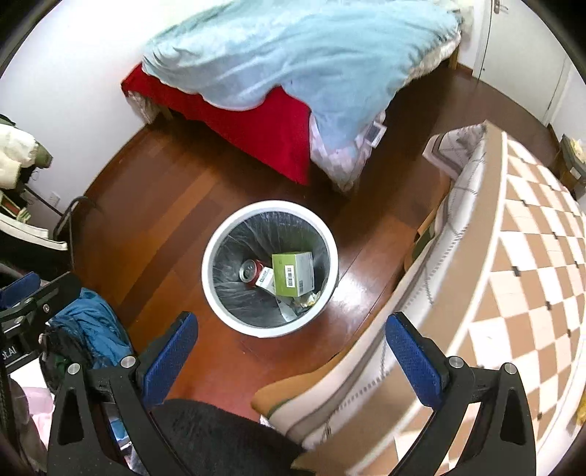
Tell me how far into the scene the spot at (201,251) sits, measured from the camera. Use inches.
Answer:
29.7
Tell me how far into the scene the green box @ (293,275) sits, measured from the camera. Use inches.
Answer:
17.6
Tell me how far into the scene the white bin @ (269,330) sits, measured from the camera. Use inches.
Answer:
13.9
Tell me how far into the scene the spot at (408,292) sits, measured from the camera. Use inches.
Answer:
9.3
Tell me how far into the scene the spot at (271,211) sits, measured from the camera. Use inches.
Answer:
17.4
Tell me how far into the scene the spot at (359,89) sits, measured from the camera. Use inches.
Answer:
10.8
